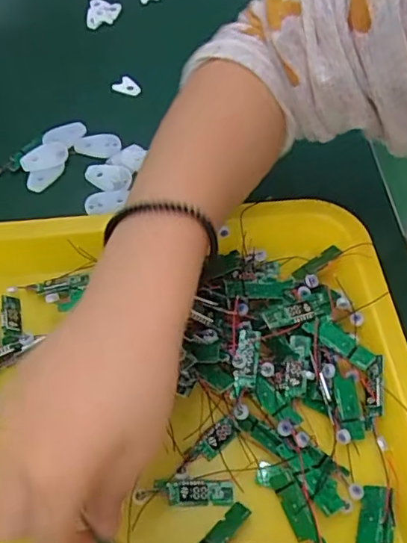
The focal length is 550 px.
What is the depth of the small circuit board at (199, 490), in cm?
29.4
